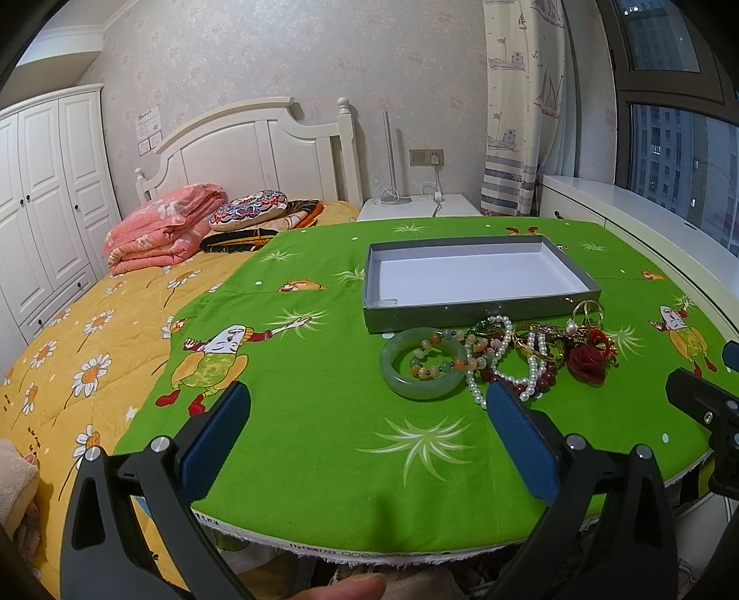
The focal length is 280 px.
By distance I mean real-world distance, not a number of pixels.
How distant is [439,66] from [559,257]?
1300 mm

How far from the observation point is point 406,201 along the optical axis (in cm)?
131.4

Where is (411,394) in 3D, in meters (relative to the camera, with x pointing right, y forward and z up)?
(0.035, 0.224, -0.074)

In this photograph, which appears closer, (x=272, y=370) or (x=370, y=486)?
(x=370, y=486)

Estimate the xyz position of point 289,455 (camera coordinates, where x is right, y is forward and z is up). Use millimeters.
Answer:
(-62, 194, -119)

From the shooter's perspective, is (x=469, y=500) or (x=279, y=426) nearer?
(x=469, y=500)

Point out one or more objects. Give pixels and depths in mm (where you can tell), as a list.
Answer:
- smooth jade bangle [422, 362]
- green printed cloth [323, 415]: 224 mm

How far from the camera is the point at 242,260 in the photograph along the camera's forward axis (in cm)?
99.1

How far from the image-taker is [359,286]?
38.7 cm

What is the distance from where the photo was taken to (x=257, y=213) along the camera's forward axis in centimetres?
107.4

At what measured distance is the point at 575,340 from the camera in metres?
0.23

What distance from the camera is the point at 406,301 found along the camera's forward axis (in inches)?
13.52

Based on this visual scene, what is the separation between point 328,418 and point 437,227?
0.45 m

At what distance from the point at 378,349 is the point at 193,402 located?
20.4 cm

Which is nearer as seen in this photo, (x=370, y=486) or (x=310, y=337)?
(x=370, y=486)

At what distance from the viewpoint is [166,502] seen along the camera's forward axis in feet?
0.14

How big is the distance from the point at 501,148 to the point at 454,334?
108.5cm

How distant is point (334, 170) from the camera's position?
4.453 feet
